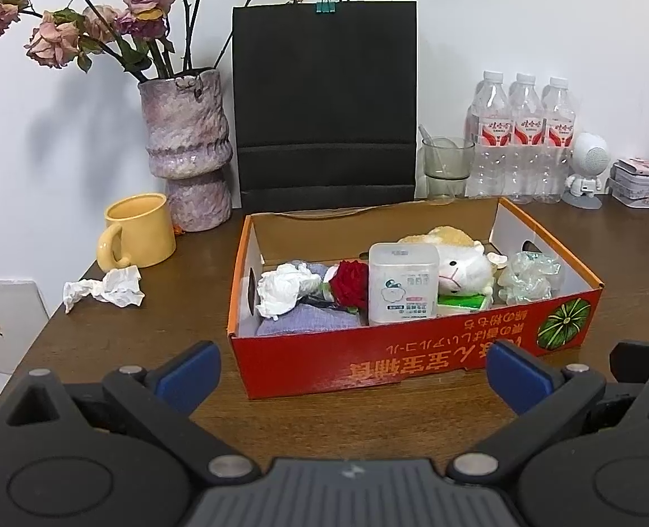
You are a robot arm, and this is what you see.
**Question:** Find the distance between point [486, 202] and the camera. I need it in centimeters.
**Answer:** 51.5

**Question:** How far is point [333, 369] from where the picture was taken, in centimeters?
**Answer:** 32.6

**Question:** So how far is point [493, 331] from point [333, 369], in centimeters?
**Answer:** 13.5

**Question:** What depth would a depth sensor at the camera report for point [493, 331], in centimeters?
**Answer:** 32.5

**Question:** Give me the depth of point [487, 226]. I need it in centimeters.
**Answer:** 53.1

